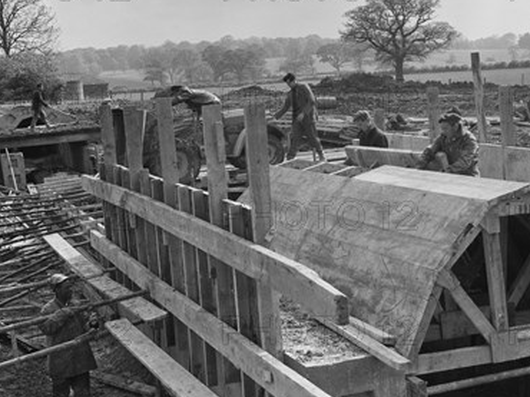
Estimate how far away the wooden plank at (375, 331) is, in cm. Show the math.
Edge pixels: (349, 319), (395, 343)
Physical size: about 38.0 cm
Apparent size = sqrt((395 - 349)^2 + (343 - 319)^2) = 52 px
Focal length: about 850 px
Depth = focal length * physical size / apparent size = 850 * 38.0 / 52 = 621.2 cm
